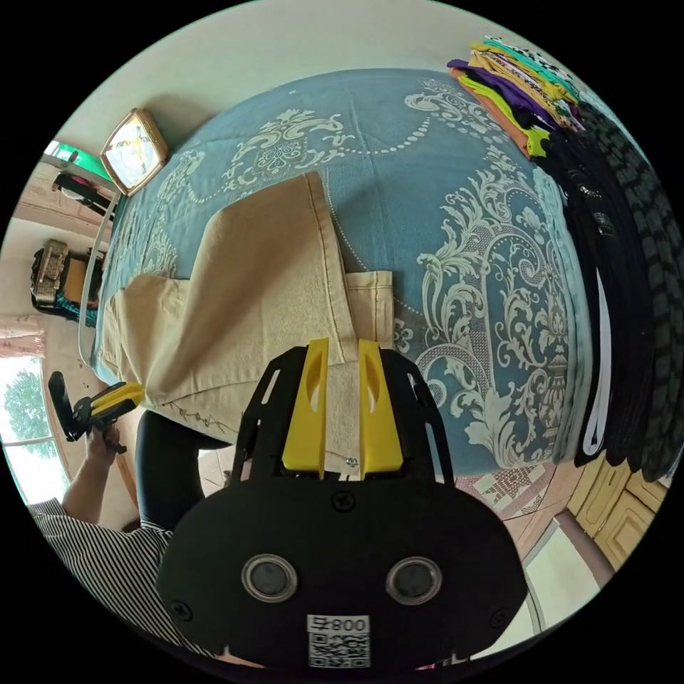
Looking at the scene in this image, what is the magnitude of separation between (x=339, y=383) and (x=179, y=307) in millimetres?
320

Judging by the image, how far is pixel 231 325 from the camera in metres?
0.25

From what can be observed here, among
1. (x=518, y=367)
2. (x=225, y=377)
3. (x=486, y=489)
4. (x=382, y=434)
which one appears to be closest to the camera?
(x=382, y=434)

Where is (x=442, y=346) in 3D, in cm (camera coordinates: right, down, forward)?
(10.7, -0.4, 20.4)

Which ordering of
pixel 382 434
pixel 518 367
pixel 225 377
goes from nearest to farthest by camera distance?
pixel 382 434 < pixel 518 367 < pixel 225 377

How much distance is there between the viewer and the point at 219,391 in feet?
0.85

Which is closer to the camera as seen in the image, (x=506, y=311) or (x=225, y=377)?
(x=506, y=311)

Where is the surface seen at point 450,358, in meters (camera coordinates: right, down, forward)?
(0.116, 0.009, 0.201)

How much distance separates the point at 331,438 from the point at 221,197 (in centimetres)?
47.1

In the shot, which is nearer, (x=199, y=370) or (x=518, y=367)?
(x=518, y=367)

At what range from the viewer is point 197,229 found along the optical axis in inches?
11.52

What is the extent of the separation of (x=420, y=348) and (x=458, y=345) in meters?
0.04

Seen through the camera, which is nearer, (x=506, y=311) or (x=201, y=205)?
(x=506, y=311)

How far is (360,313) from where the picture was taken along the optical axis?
0.22 meters

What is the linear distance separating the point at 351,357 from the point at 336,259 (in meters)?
0.12

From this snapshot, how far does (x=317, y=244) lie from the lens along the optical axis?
22.3 cm

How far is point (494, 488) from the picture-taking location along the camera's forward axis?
0.67 meters

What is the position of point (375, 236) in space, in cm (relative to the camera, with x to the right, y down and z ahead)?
(3.8, -14.0, 22.0)

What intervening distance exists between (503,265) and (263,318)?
0.31 m

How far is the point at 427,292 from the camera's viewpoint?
208mm

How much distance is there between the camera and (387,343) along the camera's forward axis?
8.41 inches

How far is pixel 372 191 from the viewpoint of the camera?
221 mm

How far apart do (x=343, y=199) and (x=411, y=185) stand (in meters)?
0.10
